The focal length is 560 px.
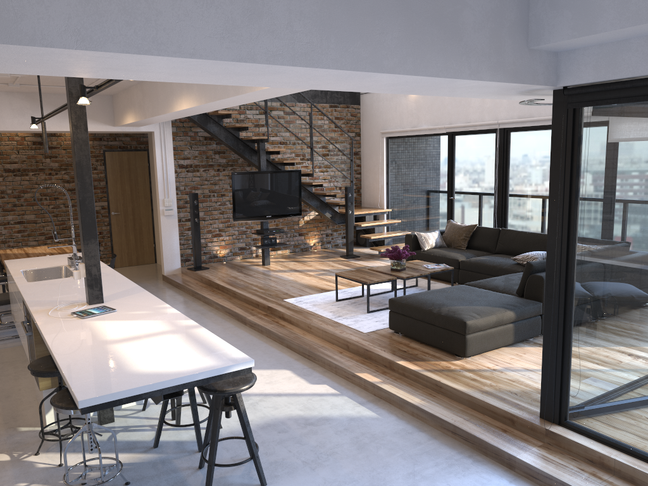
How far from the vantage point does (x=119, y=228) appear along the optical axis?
402 inches

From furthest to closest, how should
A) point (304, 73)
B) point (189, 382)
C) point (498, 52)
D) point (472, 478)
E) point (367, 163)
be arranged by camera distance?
1. point (367, 163)
2. point (472, 478)
3. point (498, 52)
4. point (189, 382)
5. point (304, 73)

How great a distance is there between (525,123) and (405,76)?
5.63 metres

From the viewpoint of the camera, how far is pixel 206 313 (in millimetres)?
7051

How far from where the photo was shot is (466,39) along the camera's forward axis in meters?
2.71

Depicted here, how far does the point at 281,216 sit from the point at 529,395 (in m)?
5.62

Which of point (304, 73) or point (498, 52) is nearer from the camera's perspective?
point (304, 73)

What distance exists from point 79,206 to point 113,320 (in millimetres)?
871

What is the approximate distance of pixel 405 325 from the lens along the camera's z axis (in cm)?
523

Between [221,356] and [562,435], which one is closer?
[221,356]

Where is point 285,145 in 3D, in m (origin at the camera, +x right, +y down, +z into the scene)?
(-0.67, -1.87, 9.87)

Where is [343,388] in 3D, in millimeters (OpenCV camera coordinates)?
(160, 1136, 4666)

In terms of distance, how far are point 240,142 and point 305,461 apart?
20.6ft

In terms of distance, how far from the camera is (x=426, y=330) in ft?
16.4

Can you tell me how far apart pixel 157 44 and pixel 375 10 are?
0.98m

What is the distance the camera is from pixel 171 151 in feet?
28.9

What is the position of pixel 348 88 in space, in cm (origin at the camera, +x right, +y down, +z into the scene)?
(13, -87, 299)

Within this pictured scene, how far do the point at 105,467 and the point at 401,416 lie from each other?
2.04 meters

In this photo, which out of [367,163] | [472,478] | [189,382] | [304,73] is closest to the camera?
[304,73]

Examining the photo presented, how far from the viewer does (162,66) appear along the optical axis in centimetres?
215

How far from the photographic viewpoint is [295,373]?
16.4 ft

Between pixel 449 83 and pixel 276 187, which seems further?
pixel 276 187

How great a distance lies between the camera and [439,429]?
12.8 feet
